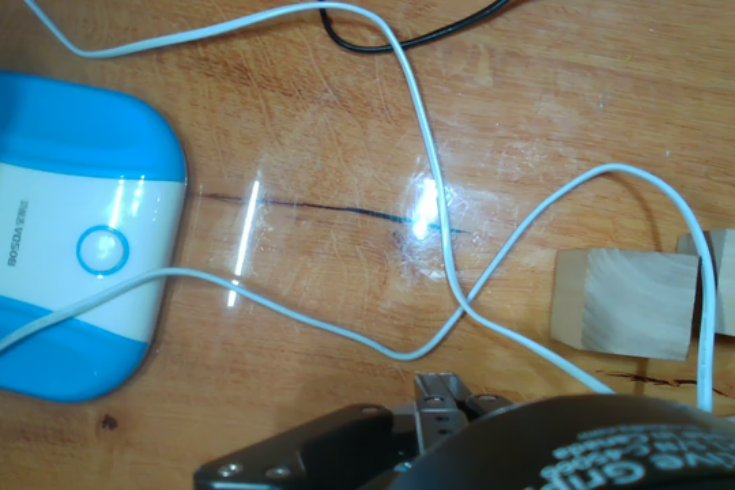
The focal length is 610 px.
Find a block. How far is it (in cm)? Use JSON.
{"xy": [622, 294], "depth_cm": 28.2}
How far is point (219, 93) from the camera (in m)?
0.358
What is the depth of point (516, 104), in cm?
34.1
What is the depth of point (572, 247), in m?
0.335
